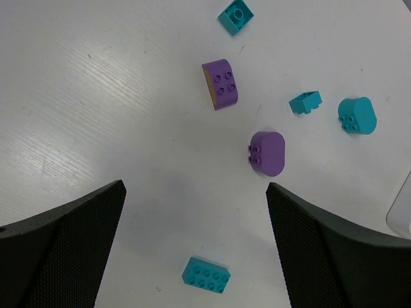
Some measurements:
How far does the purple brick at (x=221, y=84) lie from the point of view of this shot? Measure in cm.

32.1 centimetres

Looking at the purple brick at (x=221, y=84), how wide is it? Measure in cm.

3.5 centimetres

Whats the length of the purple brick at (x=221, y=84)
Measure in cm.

6.0 centimetres

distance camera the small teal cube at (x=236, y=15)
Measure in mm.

324 millimetres

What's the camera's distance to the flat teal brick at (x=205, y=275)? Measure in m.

0.349 metres

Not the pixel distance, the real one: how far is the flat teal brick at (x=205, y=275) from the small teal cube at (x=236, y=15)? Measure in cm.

35.2 centimetres

